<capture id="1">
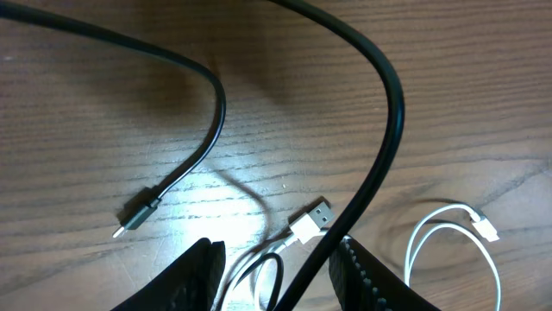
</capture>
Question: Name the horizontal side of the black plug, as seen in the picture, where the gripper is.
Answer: right

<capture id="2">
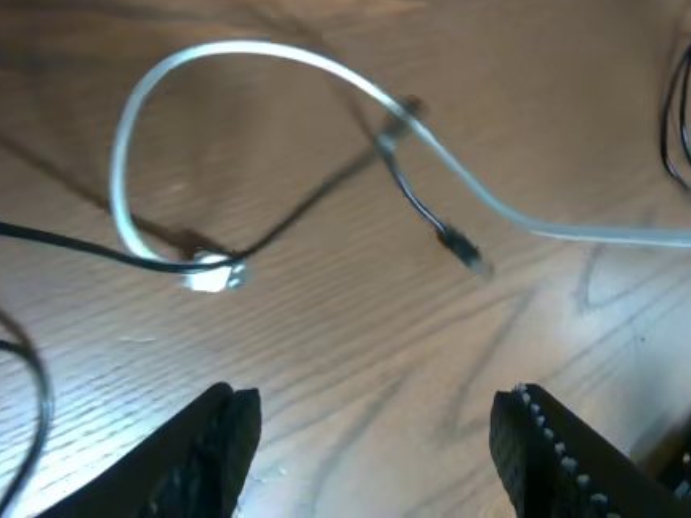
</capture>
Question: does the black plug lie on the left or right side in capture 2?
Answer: right

